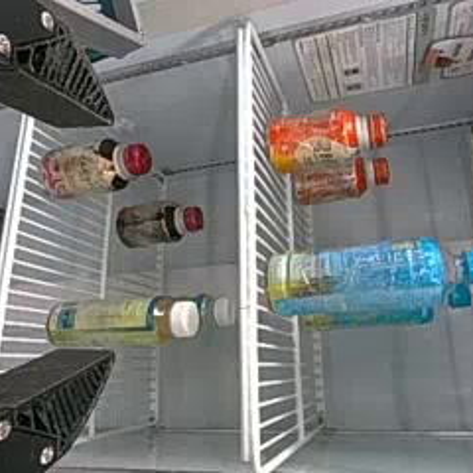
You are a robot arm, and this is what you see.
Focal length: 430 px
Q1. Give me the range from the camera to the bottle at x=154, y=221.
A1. 63.5 centimeters.

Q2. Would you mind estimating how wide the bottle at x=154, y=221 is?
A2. 6.3 centimeters.

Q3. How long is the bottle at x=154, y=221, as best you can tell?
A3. 13.4 centimeters.

